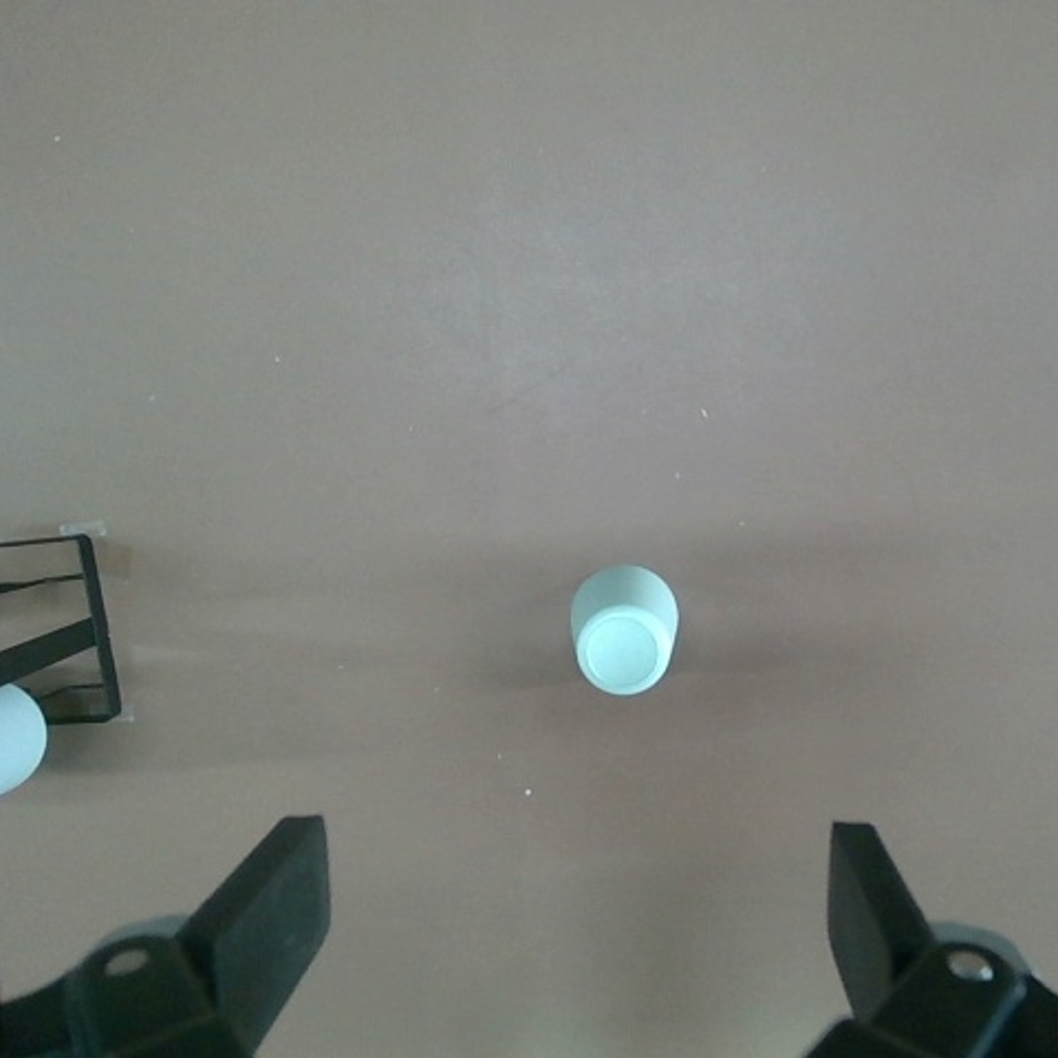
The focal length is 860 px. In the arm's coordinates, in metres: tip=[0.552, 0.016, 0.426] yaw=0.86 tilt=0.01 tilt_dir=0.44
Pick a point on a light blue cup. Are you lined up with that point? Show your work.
Light blue cup: pixel (622, 607)
Where the gripper would land: (617, 545)
Error right in the picture ≈ 0.004 m
Error up in the picture ≈ -0.027 m
Picture right, in the arm's axes = (cos(yaw), sin(yaw)) = (cos(0.86), sin(0.86)) = (0.652, 0.758)
Picture up, in the arm's axes = (-sin(yaw), cos(yaw)) = (-0.758, 0.652)
Move = error right × picture right + error up × picture up = 0.004 × (0.652, 0.758) + (-0.027) × (-0.758, 0.652) = (0.023, -0.015) m
Goal = tip + move = (0.552, 0.016) + (0.023, -0.015) = (0.575, 0.001) m
Distance to move = √(0.023² + (-0.015)²) = 0.027 m
Lined up (within 0.02 m)? 0.027 ≥ 0.02, so no
